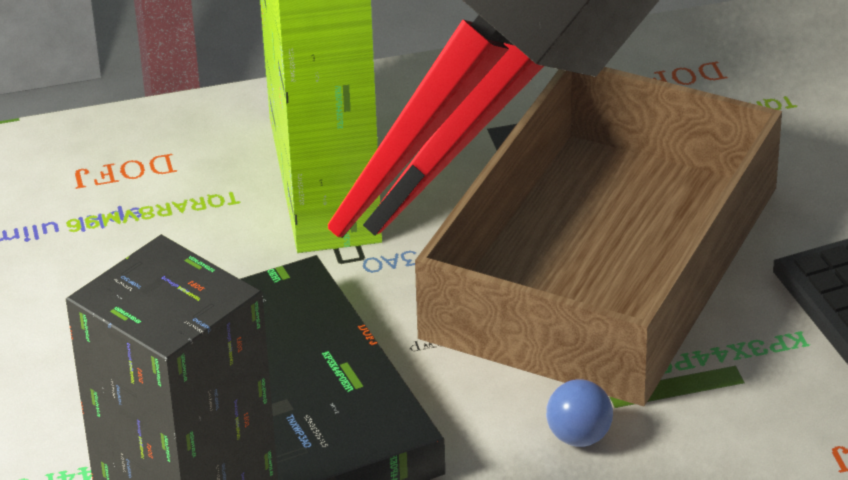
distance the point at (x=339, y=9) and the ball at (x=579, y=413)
around 0.29 m
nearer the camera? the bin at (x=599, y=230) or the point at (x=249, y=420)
the point at (x=249, y=420)
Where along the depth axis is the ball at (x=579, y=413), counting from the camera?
around 1.51 m
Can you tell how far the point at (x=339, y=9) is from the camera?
around 1.57 m
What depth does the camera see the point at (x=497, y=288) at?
around 1.56 m
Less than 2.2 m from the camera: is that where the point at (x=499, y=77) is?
yes
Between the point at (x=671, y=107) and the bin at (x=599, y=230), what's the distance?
around 0.10 m
